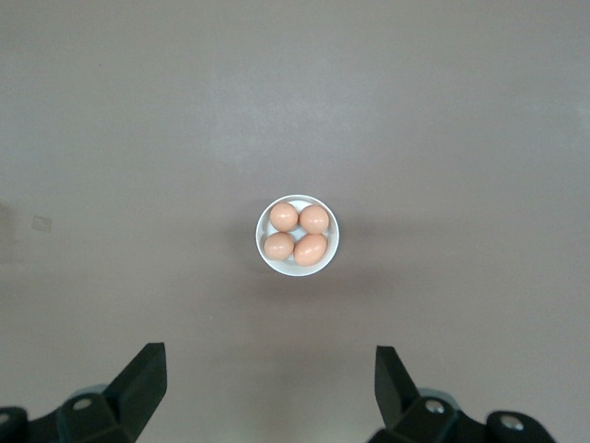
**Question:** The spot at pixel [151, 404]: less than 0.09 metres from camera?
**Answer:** no

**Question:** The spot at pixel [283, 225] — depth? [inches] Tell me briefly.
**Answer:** In camera coordinates, the spot at pixel [283, 225] has a depth of 19.8 inches.

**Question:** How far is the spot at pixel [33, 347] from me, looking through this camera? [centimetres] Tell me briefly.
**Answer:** The spot at pixel [33, 347] appears at a camera distance of 59.0 centimetres.

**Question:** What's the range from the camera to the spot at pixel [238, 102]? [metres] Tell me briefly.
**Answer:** Relative to the camera, the spot at pixel [238, 102] sits at a depth of 0.527 metres.

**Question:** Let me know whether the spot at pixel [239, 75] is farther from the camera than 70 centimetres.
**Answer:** no

